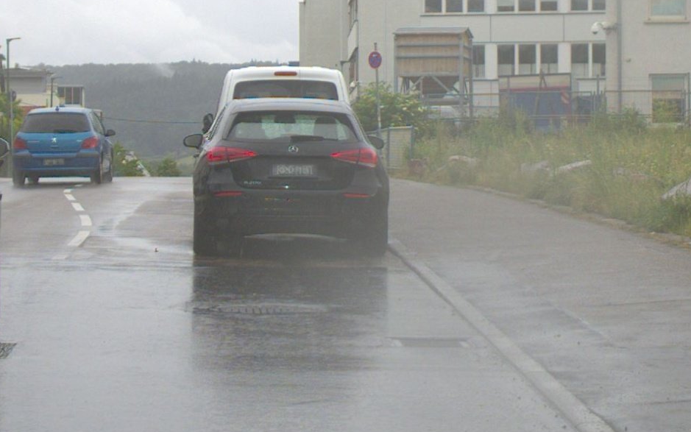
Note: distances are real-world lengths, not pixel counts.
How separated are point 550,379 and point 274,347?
9376 mm

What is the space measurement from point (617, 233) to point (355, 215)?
3.35m

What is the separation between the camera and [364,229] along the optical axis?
73.5 ft

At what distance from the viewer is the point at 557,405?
12.3 metres

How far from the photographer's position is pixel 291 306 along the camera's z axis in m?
22.5

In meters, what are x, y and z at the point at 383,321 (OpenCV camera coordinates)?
(0.34, 0.93, 22.47)

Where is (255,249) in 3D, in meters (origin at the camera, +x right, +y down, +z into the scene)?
(-0.85, 0.32, 23.76)

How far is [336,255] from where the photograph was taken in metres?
23.5

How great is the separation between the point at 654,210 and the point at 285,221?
564 centimetres

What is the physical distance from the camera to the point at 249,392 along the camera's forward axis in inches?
886

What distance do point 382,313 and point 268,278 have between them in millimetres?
1068

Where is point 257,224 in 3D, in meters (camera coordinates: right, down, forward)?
(-0.77, 0.07, 22.40)

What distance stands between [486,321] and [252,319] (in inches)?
249

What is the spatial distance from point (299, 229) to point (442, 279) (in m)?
2.81

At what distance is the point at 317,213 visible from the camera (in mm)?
22397

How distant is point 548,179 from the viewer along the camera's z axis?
37137mm

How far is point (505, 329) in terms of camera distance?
627 inches

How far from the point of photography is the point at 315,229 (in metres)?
22.6
